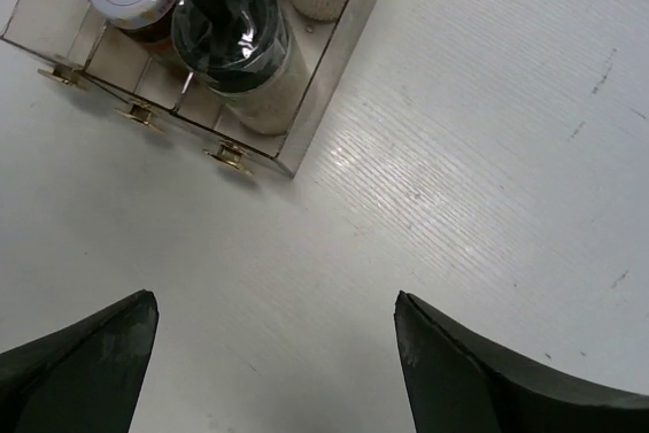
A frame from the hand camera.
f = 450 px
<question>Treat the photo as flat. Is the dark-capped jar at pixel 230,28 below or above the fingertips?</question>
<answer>Above</answer>
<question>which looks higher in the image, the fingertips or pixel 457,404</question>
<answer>The fingertips</answer>
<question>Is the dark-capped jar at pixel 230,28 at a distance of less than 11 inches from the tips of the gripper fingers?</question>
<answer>Yep</answer>
